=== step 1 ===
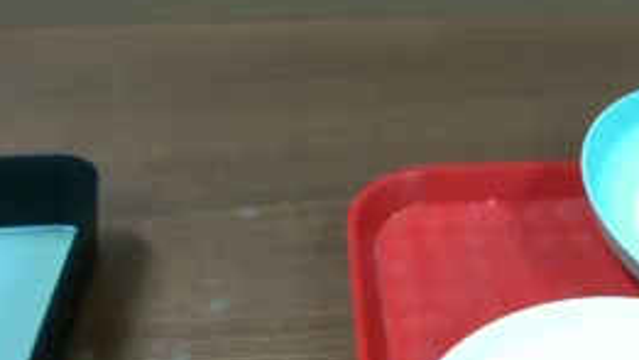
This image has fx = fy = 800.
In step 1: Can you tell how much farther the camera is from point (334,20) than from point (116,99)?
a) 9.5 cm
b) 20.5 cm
a

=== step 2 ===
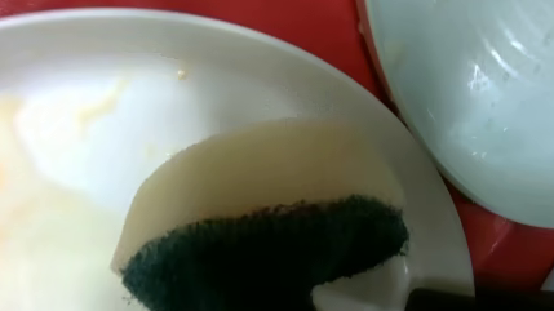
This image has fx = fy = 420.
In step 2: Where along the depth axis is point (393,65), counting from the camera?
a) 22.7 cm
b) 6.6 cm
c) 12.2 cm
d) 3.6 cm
c

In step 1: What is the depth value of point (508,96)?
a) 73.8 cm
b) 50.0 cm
b

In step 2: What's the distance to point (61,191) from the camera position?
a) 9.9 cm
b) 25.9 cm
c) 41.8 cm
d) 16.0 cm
a

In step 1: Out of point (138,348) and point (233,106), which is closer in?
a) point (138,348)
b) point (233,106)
a

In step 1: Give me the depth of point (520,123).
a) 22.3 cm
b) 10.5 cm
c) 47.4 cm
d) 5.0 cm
c

